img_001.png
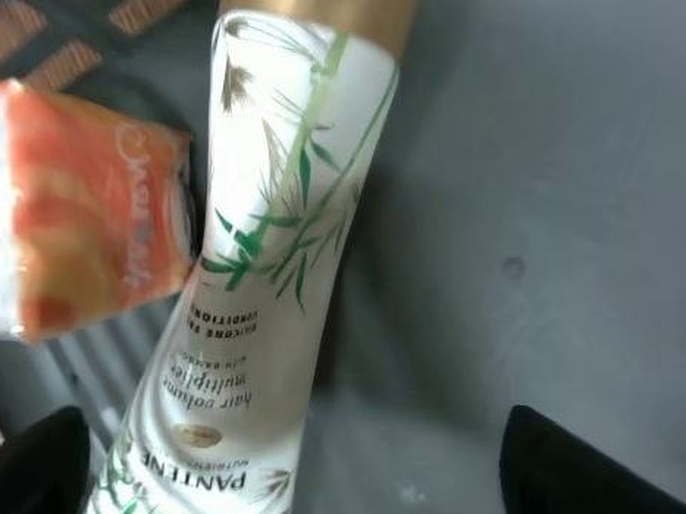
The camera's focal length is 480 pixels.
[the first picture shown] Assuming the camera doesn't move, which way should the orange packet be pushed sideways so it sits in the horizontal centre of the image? right
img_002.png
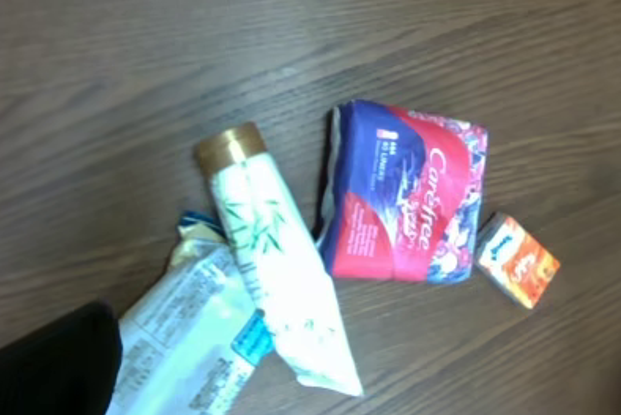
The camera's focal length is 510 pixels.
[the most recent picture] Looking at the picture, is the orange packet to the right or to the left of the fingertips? right
